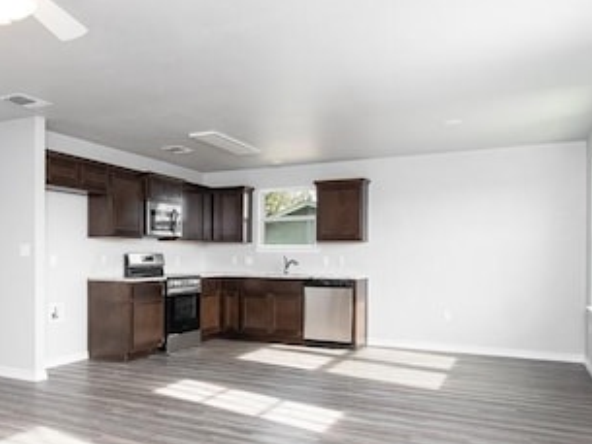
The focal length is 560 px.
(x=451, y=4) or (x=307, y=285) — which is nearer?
(x=451, y=4)

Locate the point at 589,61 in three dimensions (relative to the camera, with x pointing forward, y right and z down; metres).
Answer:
(4.31, 1.92, -1.07)

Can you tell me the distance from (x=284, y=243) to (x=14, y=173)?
4.25 m

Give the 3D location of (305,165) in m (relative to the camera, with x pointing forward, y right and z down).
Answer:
(8.38, 0.08, -0.79)

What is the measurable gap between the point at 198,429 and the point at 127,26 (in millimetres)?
2636

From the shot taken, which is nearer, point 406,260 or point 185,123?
point 185,123

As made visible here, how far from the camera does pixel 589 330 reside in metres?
6.52

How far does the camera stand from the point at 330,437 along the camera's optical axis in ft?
12.2

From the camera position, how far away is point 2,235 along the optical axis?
520cm

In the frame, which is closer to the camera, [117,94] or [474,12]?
[474,12]

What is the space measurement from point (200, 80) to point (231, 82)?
9.5 inches

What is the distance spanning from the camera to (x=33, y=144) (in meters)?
5.12

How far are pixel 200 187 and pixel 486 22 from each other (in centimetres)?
542

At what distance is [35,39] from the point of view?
11.1 ft

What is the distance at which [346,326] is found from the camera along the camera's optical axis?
24.2 ft

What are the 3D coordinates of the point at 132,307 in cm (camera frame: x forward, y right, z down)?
(611, -187, 98)

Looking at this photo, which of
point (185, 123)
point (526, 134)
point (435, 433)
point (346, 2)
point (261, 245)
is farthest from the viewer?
point (261, 245)

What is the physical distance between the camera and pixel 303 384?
5.20 metres

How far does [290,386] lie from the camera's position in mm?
5095

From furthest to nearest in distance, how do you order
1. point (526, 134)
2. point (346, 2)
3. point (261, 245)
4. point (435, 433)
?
point (261, 245) → point (526, 134) → point (435, 433) → point (346, 2)

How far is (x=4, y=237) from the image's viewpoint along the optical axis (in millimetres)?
5189

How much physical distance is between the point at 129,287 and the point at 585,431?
4.34 metres

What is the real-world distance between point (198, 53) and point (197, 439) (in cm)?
254
